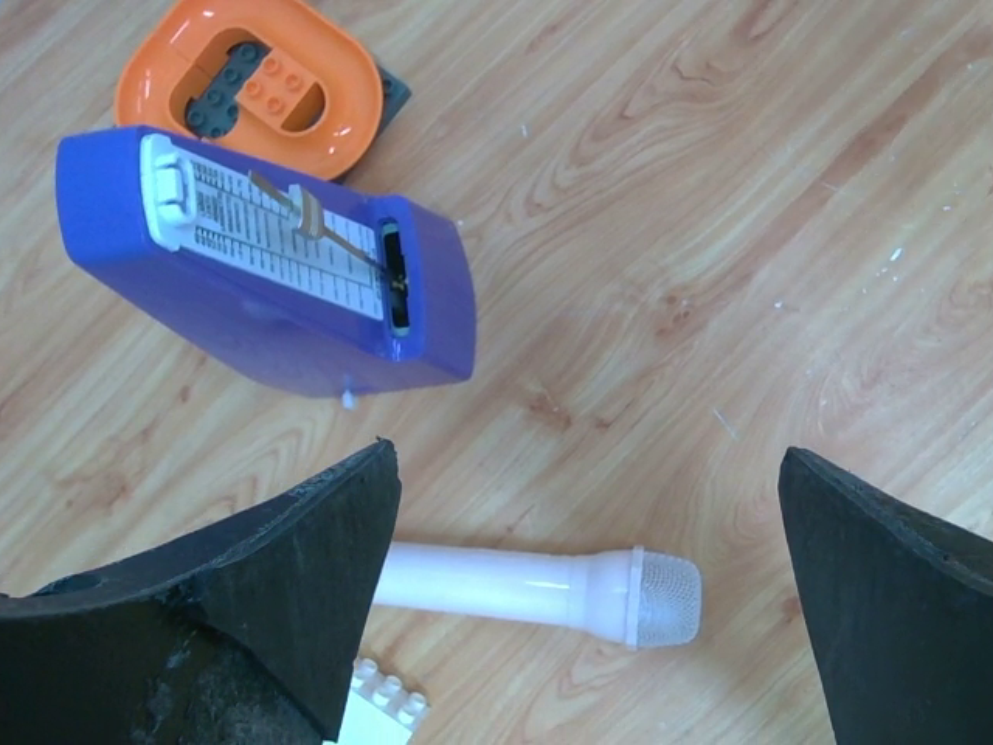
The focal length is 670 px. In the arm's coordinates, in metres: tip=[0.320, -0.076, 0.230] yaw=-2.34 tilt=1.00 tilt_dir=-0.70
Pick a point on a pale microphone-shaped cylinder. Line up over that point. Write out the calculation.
Pale microphone-shaped cylinder: pixel (621, 596)
Spot straight below the gripper: (628, 454)
Offset right in the image ≈ -0.001 m
Offset up in the image ≈ -0.066 m
Image right, in the arm's axes = (cos(yaw), sin(yaw)) = (cos(-2.34), sin(-2.34)) = (-0.696, -0.718)
Image up, in the arm's axes = (-sin(yaw), cos(yaw)) = (0.718, -0.696)
Move = offset right × image right + offset up × image up = -0.001 × (-0.696, -0.718) + (-0.066) × (0.718, -0.696) = (-0.047, 0.047) m
Goal = tip + move = (0.320, -0.076) + (-0.047, 0.047) = (0.273, -0.029) m
Length of the move = √((-0.047)² + 0.047²) = 0.066 m
Lined up before the move (within 0.02 m)? 0.066 ≥ 0.02, so no
